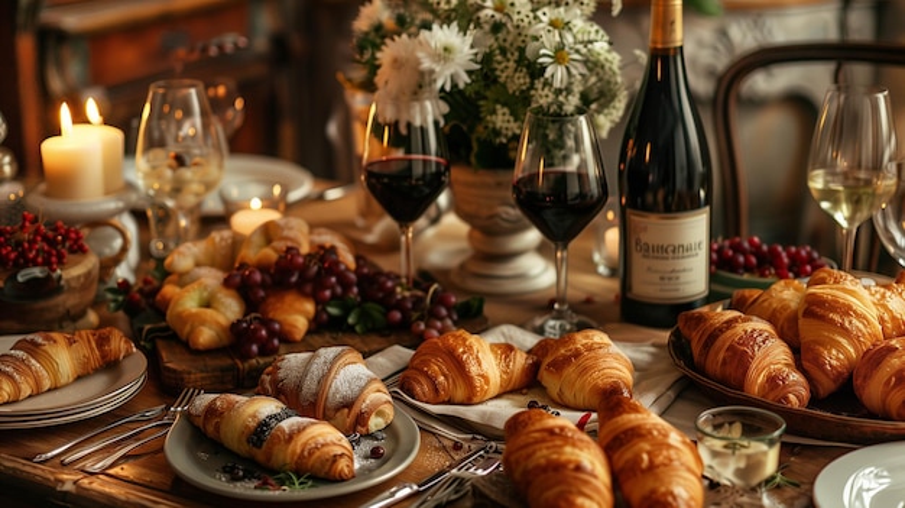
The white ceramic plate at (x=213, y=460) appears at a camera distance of 155 centimeters.
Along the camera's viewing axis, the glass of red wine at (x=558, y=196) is 178 centimeters out.
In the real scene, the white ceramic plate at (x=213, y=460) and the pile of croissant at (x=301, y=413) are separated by 9 centimeters, point to point.
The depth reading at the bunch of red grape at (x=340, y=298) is 186 centimeters.
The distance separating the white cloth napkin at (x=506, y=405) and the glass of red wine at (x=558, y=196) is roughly 23 centimeters.
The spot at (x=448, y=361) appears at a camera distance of 166 centimeters.
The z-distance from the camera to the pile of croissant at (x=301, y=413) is 160 centimeters.
